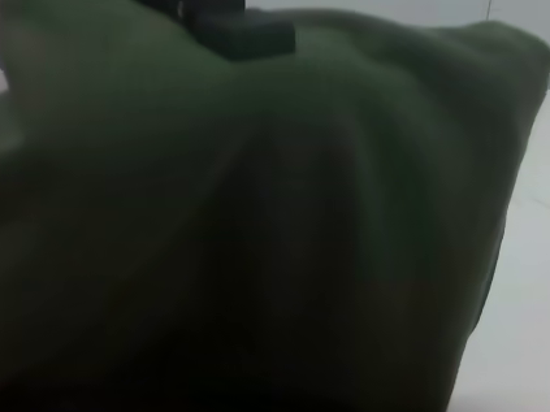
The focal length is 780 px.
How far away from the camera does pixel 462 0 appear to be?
962 mm

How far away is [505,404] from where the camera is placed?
37.5 centimetres

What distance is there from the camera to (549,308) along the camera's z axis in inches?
18.44

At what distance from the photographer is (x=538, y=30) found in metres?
1.015

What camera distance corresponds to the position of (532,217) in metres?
0.606

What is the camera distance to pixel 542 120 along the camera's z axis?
2.900ft

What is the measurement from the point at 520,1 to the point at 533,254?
0.551 meters

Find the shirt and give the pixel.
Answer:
(246, 255)

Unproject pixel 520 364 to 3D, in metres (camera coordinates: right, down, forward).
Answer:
(0.126, 0.081, 0.408)

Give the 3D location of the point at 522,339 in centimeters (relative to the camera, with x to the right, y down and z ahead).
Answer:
(13.4, 7.2, 43.1)

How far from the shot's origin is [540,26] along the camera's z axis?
1012 millimetres

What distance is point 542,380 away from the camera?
0.395 m
